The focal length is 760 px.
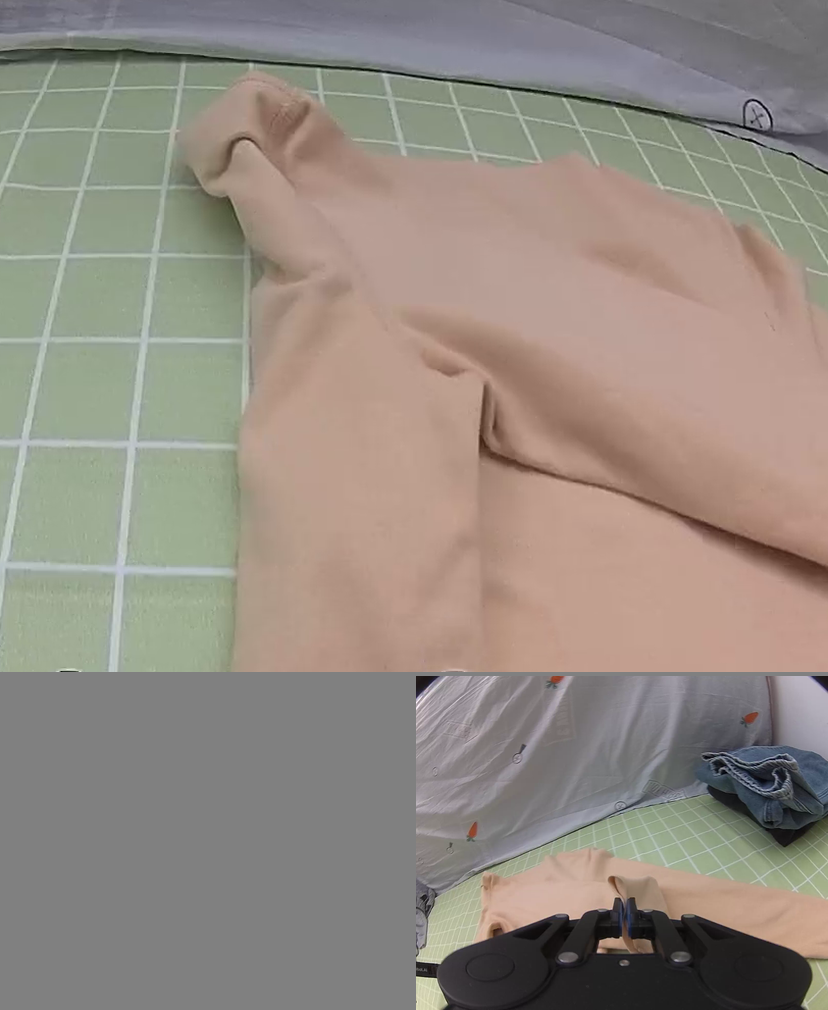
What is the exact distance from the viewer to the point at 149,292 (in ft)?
0.942

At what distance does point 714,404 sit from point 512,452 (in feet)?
0.331

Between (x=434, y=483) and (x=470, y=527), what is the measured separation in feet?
0.055

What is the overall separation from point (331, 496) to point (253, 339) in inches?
3.18

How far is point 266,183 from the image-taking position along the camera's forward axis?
0.935 feet

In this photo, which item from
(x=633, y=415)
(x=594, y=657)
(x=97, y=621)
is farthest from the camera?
(x=633, y=415)

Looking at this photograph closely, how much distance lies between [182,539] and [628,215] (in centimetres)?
26.7

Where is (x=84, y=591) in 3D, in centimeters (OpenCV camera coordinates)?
(-9.8, 7.5, 20.3)

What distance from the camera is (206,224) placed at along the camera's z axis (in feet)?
1.043

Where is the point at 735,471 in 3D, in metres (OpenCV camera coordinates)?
(0.126, 0.045, 0.273)

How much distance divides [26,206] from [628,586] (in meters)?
0.291

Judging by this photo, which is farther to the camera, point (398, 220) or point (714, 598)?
point (398, 220)

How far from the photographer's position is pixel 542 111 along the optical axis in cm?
44.8

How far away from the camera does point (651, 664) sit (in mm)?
225

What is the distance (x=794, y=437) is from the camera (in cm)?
29.9

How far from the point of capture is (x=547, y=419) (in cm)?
26.9

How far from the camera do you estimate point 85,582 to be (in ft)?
0.671

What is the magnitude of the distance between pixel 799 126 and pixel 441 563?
1.568 ft

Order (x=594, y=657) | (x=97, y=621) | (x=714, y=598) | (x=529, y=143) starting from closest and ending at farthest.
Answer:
(x=97, y=621)
(x=594, y=657)
(x=714, y=598)
(x=529, y=143)

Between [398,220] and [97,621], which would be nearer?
[97,621]

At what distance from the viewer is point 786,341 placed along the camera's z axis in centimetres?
34.3

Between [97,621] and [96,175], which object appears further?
[96,175]

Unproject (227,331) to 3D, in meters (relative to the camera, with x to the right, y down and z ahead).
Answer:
(-0.070, -0.003, 0.281)
